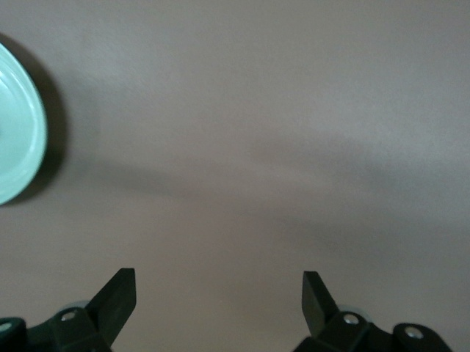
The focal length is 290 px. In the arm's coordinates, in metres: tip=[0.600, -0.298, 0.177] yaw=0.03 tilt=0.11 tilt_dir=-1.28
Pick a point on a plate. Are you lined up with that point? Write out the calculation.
Plate: pixel (18, 146)
Spot straight below the gripper: (224, 202)
Error right in the image ≈ -0.225 m
Error up in the image ≈ 0.073 m
Image right, in the arm's axes = (cos(yaw), sin(yaw)) = (cos(0.03), sin(0.03)) = (1.000, 0.030)
Image up, in the arm's axes = (-sin(yaw), cos(yaw)) = (-0.030, 1.000)
Move = error right × image right + error up × image up = -0.225 × (1.000, 0.030) + 0.073 × (-0.030, 1.000) = (-0.227, 0.066) m
New position = tip + move = (0.600, -0.298) + (-0.227, 0.066) = (0.373, -0.232) m
Distance to move = √((-0.227)² + 0.066²) = 0.236 m
Lined up (within 0.02 m)? 0.236 ≥ 0.02, so no
